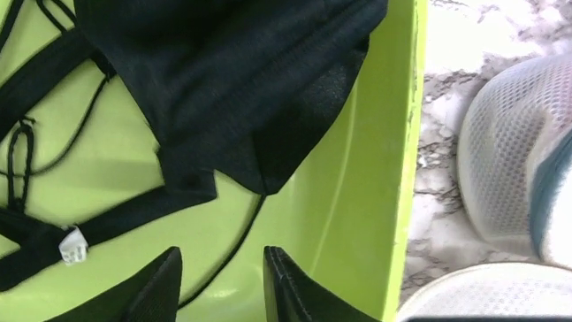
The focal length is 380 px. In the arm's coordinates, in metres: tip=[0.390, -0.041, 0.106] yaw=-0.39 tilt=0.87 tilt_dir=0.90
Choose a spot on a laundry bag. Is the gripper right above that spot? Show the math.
Laundry bag: pixel (535, 181)
Going straight down, the gripper lands at: (180, 230)
Error right in the image ≈ 0.192 m
Error up in the image ≈ 0.030 m
Image right, in the arm's axes = (cos(yaw), sin(yaw)) = (cos(-0.39), sin(-0.39)) = (0.925, -0.380)
Image up, in the arm's axes = (-sin(yaw), cos(yaw)) = (0.380, 0.925)
Move = error right · image right + error up · image up = 0.192 · (0.925, -0.380) + 0.030 · (0.380, 0.925) = (0.189, -0.045) m
Target = tip + move = (0.390, -0.041) + (0.189, -0.045) = (0.579, -0.086) m
Distance to move = √(0.189² + (-0.045)²) = 0.194 m
Lined up (within 0.02 m)? 0.194 ≥ 0.02, so no
